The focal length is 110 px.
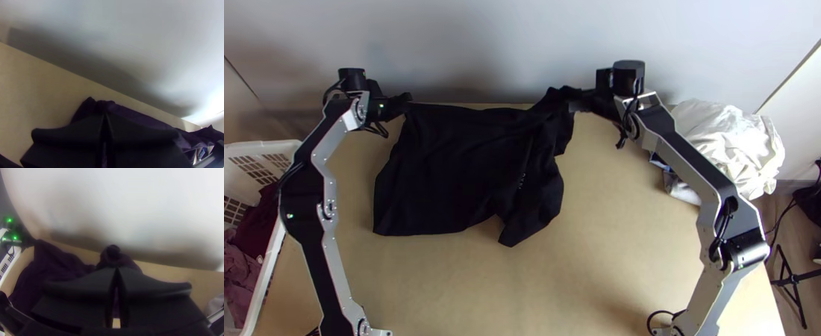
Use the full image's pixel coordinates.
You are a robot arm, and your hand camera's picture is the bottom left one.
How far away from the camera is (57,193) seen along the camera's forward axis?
15.54 inches

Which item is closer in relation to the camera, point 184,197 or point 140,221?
point 184,197

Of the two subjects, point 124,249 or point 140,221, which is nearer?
point 140,221

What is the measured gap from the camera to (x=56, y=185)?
0.359 meters

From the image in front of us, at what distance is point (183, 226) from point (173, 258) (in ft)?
0.614

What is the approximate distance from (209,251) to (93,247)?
599mm

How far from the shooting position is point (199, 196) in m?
0.194

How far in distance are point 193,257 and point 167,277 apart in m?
0.225

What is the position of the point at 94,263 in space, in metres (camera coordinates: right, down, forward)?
(-0.063, 0.041, 0.376)

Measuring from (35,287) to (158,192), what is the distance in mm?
565

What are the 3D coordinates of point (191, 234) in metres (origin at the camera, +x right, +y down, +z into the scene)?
(0.286, -0.054, 0.304)

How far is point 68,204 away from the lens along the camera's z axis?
1.403 ft

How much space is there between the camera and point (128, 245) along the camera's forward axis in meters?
0.487

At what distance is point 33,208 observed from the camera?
58.2cm

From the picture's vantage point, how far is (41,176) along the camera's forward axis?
0.340 meters

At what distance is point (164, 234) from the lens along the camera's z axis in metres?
0.357

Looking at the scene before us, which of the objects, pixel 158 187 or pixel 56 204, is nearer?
pixel 158 187
